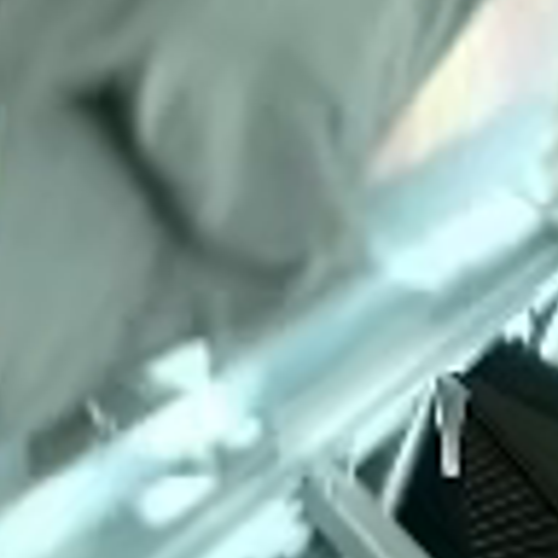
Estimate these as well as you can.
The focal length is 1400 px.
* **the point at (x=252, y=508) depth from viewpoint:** 24.5 in
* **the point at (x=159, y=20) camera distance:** 13.5 in
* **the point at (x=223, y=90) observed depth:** 15.4 in
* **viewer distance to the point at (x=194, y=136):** 15.3 in
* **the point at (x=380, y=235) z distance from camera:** 24.7 in
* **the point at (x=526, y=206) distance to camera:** 31.4 in
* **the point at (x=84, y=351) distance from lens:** 16.6 in
